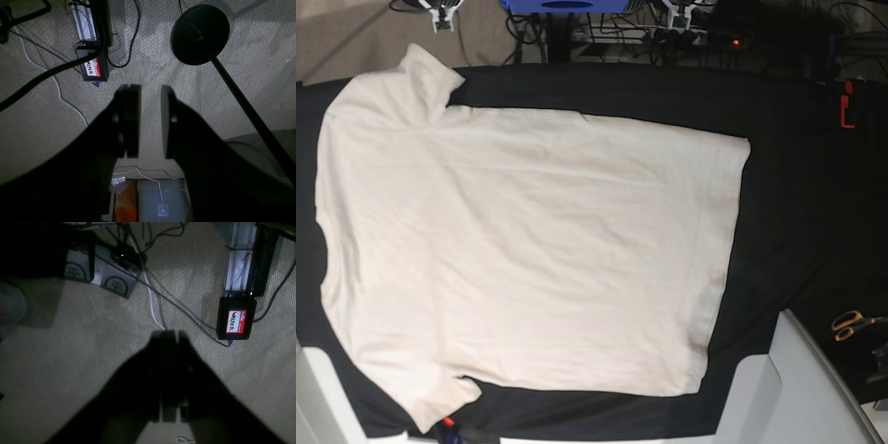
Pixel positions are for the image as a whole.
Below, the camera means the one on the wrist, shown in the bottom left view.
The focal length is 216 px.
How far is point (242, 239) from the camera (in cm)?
49.9
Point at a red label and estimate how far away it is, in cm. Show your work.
Pixel: (236, 318)
Opposite edges: (234, 332), (237, 310)
Apparent span = sqrt((237 - 234)^2 + (332 - 310)^2) = 22 px
Actual span: about 6.9 cm
Distance from the camera = focal length * actual span / apparent span = 216 * 6.9 / 22 = 67.7 cm
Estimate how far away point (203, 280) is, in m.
0.662
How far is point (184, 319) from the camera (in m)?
0.757
